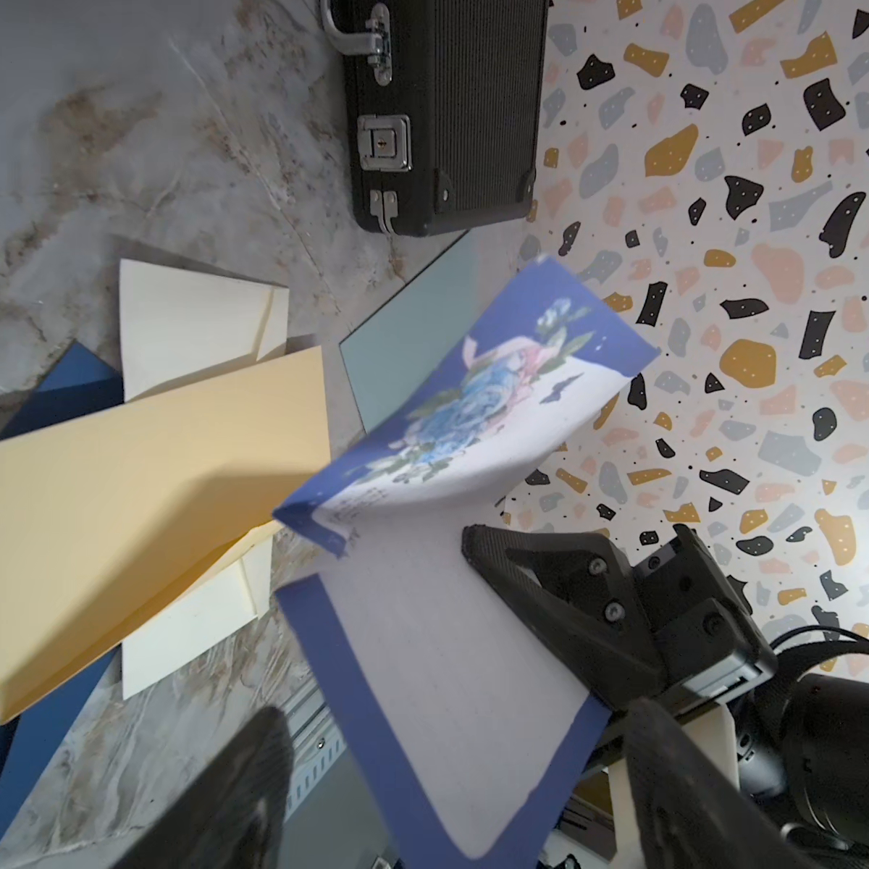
### to point at the black case at <457, 101> how must the gripper move in left right and up down
Answer in a sentence.
Relative to where the gripper currently aims, the black case at <457, 101> lies 0.2 cm to the left and 13.6 cm up.

### In the approach direction, what's the distance between the fingertips and the black case at <457, 101>? Answer in a sentence.
The forward distance from the fingertips along the gripper's pointing direction to the black case at <457, 101> is 31.8 cm.

### Exercise: find the lateral displacement from the fingertips to the envelope at <66, 526>. Answer in a sentence.
I need to move sideways to line up with the envelope at <66, 526>, and the move is 17.5 cm to the left.

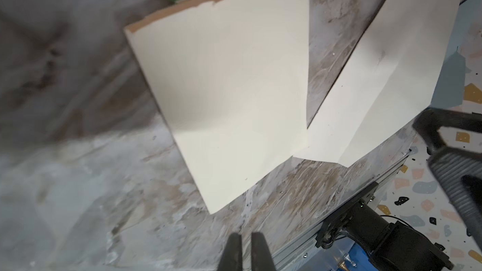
### to point at the white sheet at <223, 55> how must the gripper move in left right and up down
Answer in a sentence.
Relative to where the gripper currently aims, the white sheet at <223, 55> lies 1.2 cm to the left and 6.1 cm up.

### In the approach direction, what's the distance between the fingertips and the white sheet at <223, 55>? Answer in a sentence.
The forward distance from the fingertips along the gripper's pointing direction to the white sheet at <223, 55> is 5.0 cm.

